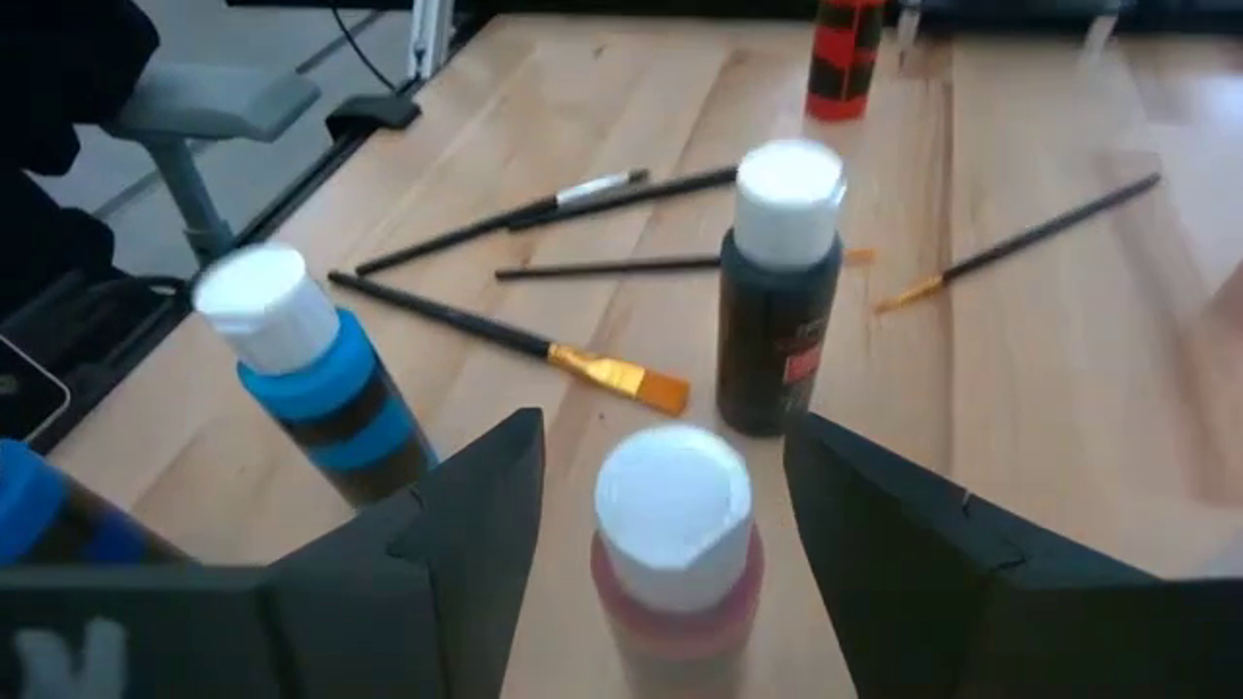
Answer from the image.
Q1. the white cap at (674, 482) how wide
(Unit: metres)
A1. 0.025 metres.

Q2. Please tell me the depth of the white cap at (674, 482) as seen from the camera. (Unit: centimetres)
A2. 10.7 centimetres.

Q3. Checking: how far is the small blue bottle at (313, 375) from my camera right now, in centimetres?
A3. 16.3 centimetres.

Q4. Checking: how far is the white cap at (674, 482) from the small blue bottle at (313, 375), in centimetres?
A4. 10.6 centimetres.

